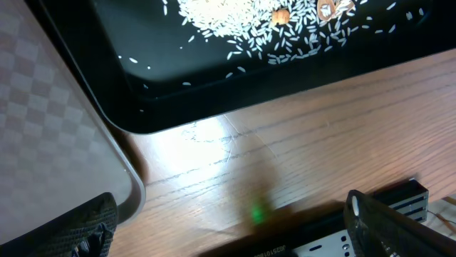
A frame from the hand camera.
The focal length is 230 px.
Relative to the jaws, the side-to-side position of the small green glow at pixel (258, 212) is 3.8 cm to the right.
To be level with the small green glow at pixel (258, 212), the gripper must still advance 13.7 cm.
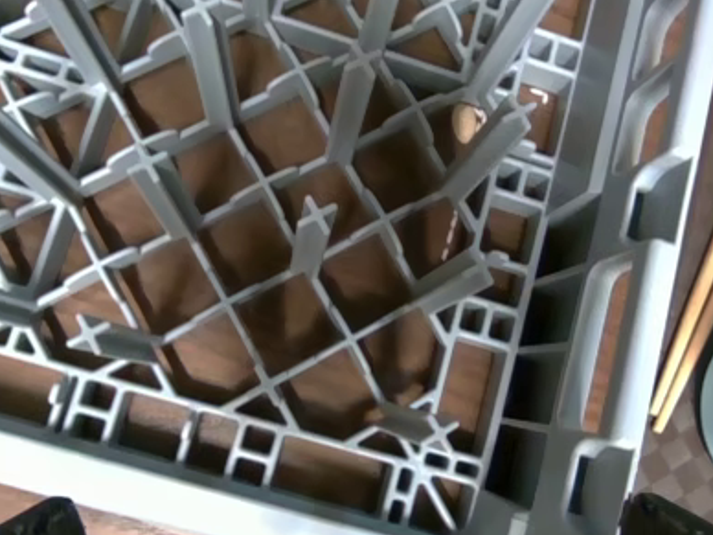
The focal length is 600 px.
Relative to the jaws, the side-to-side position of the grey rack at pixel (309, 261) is 1.6 cm to the left.
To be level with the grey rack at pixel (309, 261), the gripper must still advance 15.9 cm.
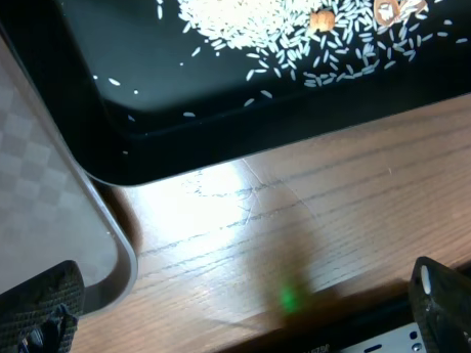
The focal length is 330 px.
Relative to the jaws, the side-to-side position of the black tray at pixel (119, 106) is 6.7 cm to the left.
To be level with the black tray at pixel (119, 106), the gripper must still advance 10.9 cm.
